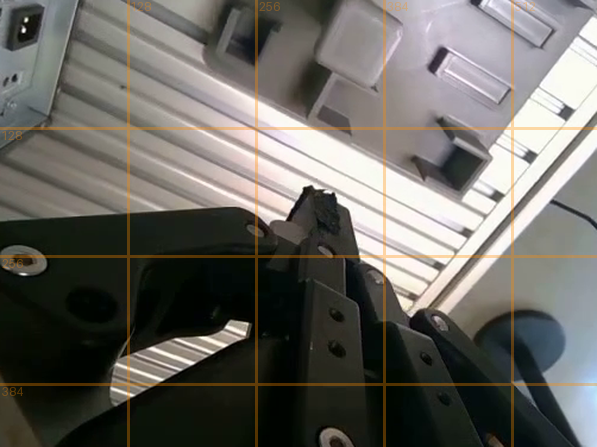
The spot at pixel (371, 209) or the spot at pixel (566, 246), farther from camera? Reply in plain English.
Probably the spot at pixel (566, 246).
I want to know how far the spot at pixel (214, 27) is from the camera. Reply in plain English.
318 millimetres or so.
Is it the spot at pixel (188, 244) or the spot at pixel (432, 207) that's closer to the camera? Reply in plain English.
The closer one is the spot at pixel (188, 244).
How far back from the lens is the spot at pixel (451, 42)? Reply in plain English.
About 314 millimetres.
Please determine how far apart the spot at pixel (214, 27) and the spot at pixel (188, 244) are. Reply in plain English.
About 266 millimetres.
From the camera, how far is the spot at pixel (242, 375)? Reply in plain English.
The camera is 76 millimetres from the spot at pixel (242, 375).
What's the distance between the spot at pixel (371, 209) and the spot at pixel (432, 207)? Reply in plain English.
Around 51 millimetres.
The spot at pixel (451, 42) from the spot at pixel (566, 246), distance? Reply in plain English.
Approximately 1261 millimetres.
